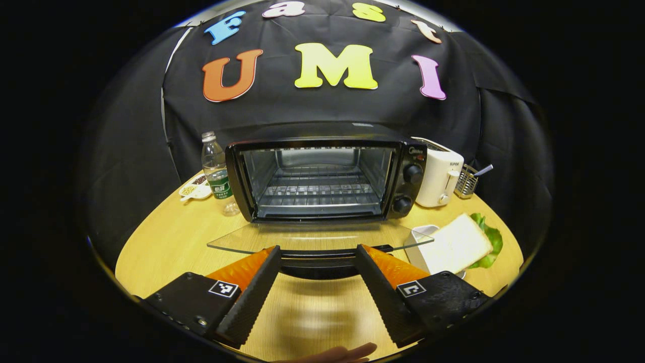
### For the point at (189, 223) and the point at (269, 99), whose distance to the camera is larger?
The point at (269, 99) is the farther one.

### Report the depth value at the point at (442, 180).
About 28.4cm.

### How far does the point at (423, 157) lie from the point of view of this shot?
Approximately 21.8cm.

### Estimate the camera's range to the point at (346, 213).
Looks like 29.3cm.

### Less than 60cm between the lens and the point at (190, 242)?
yes

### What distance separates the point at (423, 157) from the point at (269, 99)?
roughly 59.4cm

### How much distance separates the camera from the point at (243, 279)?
Approximately 8.0cm.

